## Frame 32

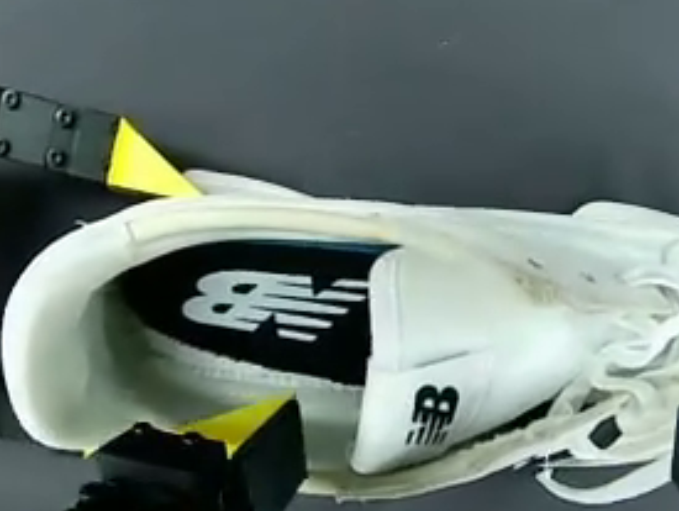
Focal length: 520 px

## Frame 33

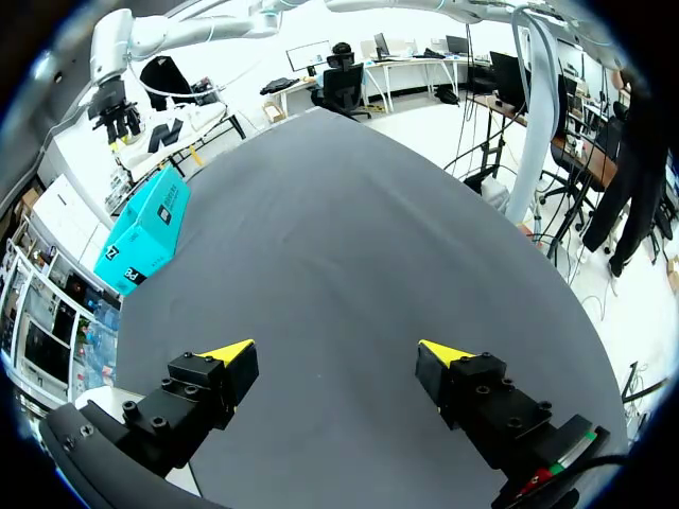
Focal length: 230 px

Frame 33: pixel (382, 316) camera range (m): 0.278
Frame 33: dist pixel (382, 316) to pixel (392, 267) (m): 0.075
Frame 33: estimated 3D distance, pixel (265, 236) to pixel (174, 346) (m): 0.297
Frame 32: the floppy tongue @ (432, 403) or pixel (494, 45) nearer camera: floppy tongue @ (432, 403)
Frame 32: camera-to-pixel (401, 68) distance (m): 0.200
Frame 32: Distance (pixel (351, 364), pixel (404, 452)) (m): 0.058
